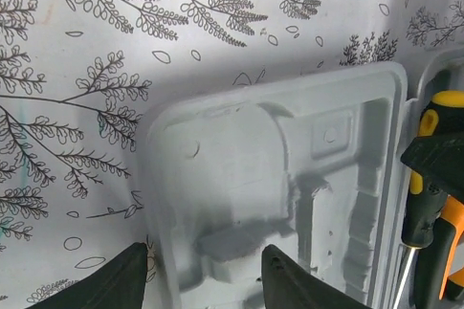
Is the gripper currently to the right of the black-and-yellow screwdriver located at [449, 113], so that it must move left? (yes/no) No.
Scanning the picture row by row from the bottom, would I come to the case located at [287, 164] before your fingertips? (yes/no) No.
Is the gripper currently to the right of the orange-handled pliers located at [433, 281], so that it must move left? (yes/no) No.
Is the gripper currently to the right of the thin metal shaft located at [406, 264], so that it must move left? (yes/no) No.
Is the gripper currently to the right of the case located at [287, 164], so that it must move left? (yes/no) No.
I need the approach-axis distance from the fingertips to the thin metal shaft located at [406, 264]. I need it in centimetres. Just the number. 3.9
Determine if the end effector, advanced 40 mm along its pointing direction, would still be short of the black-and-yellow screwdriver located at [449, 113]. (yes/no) Yes.
